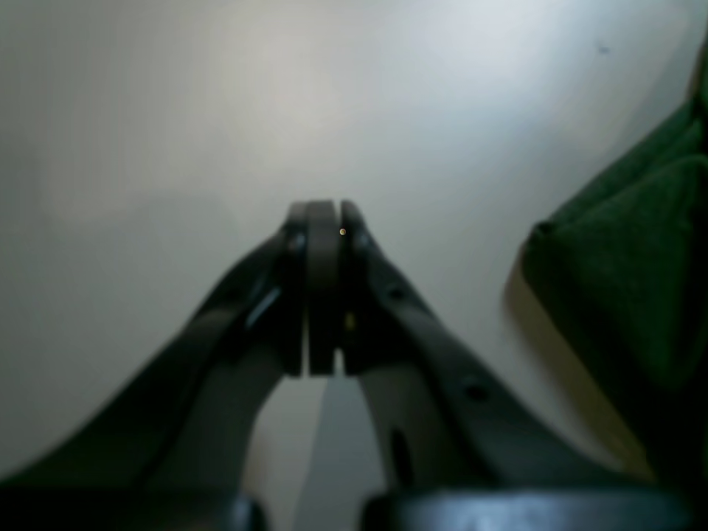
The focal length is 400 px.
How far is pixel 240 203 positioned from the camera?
171 millimetres

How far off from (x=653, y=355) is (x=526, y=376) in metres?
0.044

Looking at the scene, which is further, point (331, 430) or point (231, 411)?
point (331, 430)

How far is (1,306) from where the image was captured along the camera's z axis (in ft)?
0.522

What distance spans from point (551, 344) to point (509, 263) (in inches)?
1.39

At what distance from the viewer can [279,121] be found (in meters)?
0.179

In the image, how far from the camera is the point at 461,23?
0.626ft

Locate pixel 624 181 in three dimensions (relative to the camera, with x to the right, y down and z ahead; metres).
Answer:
(0.110, -0.035, 0.173)

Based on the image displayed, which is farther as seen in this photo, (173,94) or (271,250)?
(173,94)

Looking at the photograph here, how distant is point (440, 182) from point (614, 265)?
2.85 inches

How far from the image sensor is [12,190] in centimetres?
16.9

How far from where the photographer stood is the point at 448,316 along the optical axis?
0.164m

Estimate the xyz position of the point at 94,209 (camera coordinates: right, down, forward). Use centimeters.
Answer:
(-11.5, -2.5, 16.9)

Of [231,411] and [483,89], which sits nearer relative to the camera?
[231,411]

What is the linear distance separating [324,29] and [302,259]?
0.142m

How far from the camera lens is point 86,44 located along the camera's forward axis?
0.185 m

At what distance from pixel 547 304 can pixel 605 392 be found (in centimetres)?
3.9

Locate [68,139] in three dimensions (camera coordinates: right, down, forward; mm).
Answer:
(-132, -58, 175)

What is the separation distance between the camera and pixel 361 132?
0.587ft

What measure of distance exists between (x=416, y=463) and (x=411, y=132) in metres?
0.144

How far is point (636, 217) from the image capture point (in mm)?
162
